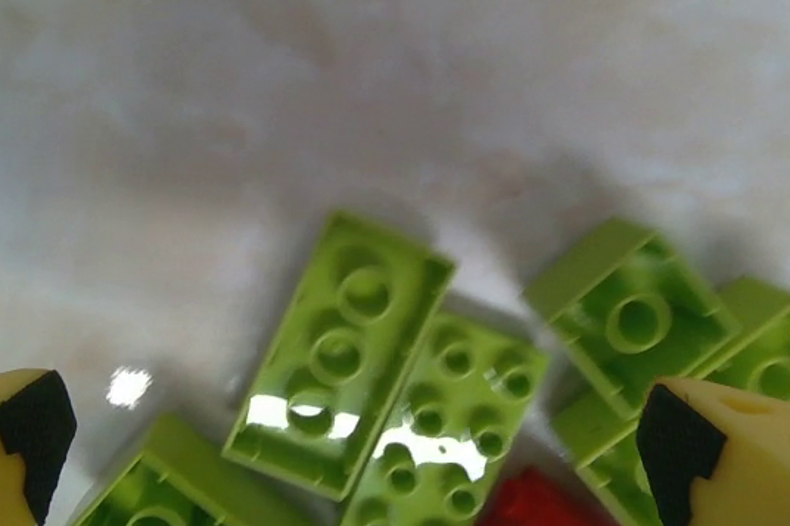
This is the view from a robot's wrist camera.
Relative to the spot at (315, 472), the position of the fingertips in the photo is higher.
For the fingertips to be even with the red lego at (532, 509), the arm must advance 2.3cm.
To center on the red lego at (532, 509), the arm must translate right.
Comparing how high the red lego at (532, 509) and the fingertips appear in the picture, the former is lower.
